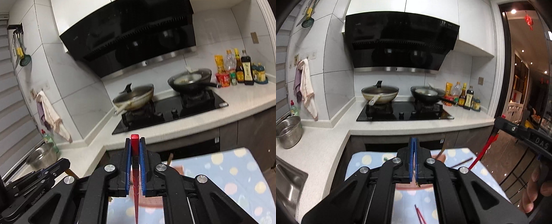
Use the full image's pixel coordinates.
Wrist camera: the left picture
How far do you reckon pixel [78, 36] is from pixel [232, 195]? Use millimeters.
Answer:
Pixel [232, 195] lies at a distance from pixel [78, 36] of about 1140mm.
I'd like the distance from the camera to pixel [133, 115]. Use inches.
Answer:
Pixel [133, 115] sits 38.1in from the camera.
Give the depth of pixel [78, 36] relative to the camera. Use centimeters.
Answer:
Pixel [78, 36] appears at a camera distance of 71.8cm.
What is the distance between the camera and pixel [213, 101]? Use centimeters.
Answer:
The depth of pixel [213, 101] is 73.0cm.
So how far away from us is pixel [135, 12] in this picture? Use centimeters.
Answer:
Pixel [135, 12] appears at a camera distance of 61.7cm.
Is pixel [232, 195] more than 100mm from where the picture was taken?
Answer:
yep
